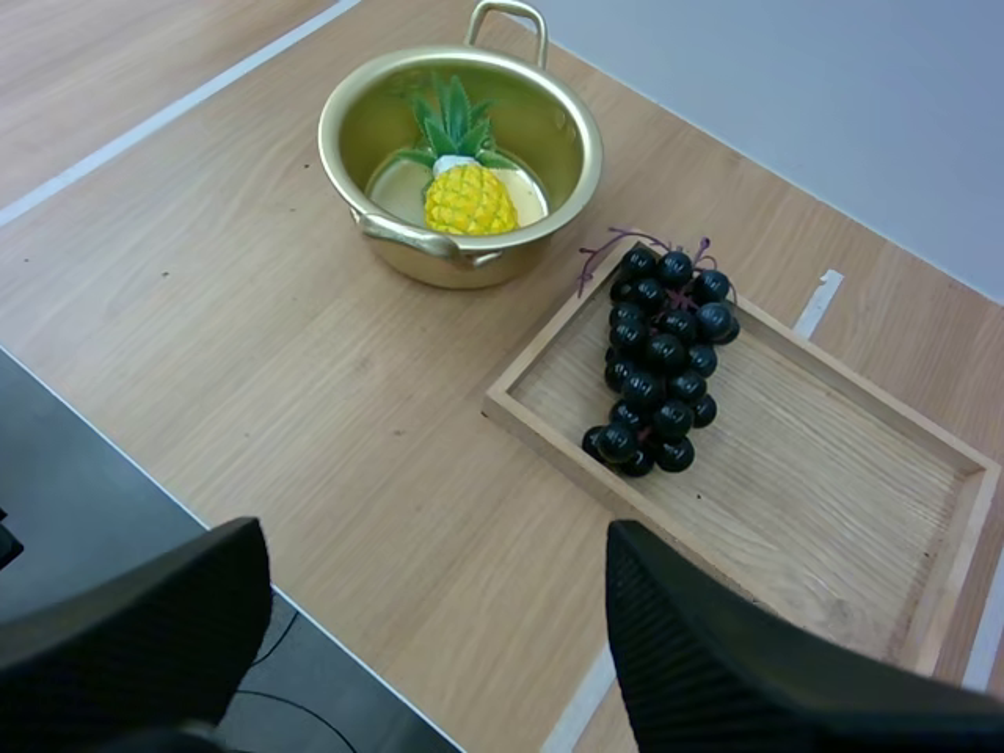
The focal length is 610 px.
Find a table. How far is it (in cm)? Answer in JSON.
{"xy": [237, 347], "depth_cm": 35.6}
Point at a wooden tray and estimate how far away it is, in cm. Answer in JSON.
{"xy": [816, 488], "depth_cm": 34.9}
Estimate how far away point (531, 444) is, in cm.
34.6
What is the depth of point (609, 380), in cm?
33.2
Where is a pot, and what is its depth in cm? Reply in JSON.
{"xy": [488, 264], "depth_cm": 34.0}
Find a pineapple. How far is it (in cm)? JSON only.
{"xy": [468, 195], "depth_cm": 35.3}
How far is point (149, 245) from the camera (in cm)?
37.9
